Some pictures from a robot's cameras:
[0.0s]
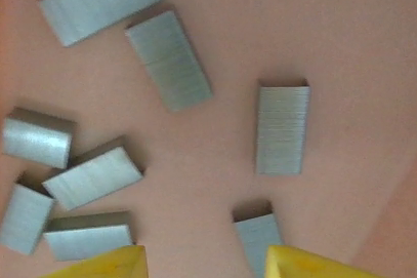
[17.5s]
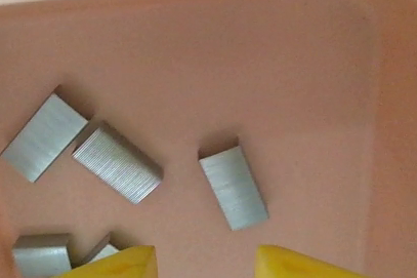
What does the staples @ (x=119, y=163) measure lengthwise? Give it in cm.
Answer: 2.4 centimetres.
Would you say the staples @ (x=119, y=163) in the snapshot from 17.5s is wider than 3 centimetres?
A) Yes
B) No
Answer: B) No
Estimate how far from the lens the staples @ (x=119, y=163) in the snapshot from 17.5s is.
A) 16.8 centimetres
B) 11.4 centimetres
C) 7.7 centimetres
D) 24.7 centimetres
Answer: B) 11.4 centimetres
